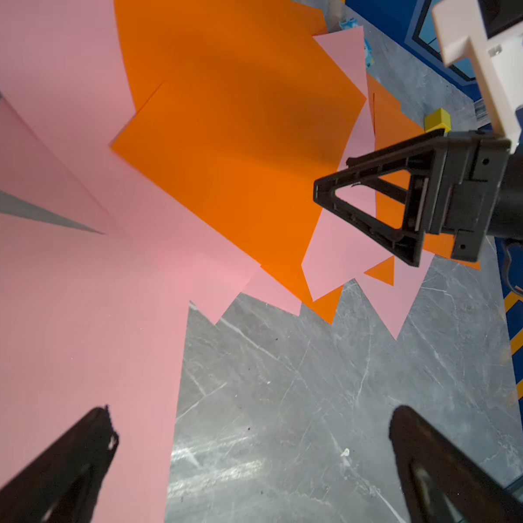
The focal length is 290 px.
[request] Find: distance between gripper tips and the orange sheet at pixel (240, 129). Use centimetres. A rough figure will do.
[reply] 28 centimetres.
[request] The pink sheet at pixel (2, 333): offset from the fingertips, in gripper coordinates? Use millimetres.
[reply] You'd move 161 millimetres left, 38 millimetres down and 85 millimetres forward.
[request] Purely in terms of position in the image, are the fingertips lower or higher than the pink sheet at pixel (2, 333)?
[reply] In the image, the fingertips appear lower than the pink sheet at pixel (2, 333).
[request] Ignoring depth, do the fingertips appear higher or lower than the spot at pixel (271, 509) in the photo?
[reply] The fingertips are higher in the photo.
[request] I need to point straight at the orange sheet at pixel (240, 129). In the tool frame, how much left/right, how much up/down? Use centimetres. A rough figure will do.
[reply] 1 centimetre left, 6 centimetres up.
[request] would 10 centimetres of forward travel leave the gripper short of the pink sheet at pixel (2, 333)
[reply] No.
